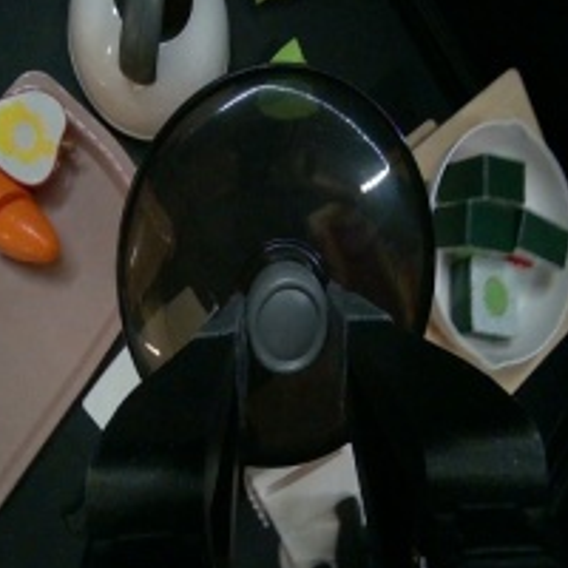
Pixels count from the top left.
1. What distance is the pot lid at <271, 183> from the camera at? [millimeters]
About 141 millimeters.
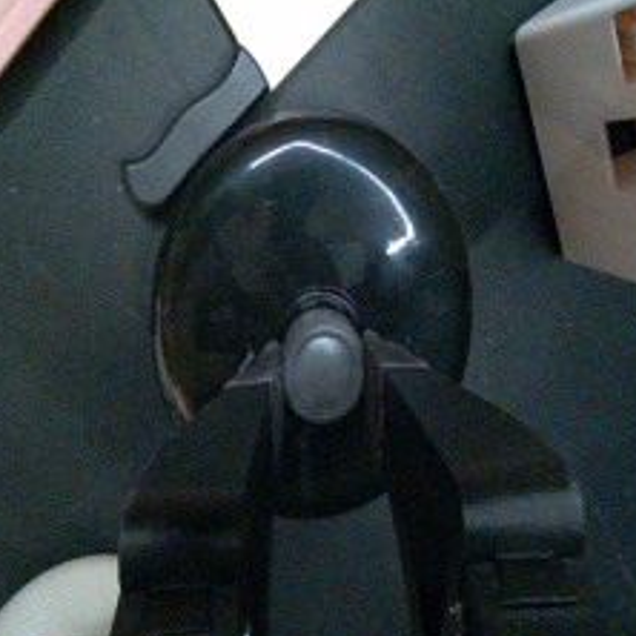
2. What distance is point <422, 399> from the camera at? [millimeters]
About 100 millimeters.
